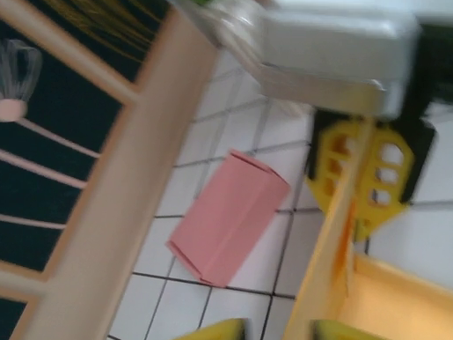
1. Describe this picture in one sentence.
A blurry, tilted view from a gripper camera shows a white tiled surface with an object lying on it, next to a wood-framed dark panel and some yellow and black parts.
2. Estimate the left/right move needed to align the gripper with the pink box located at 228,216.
left by 5.8cm
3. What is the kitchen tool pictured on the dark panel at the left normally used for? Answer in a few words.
Whisking or beating ingredients
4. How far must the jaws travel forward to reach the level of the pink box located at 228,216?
approximately 30.0cm
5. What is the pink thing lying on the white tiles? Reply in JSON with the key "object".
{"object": "box"}
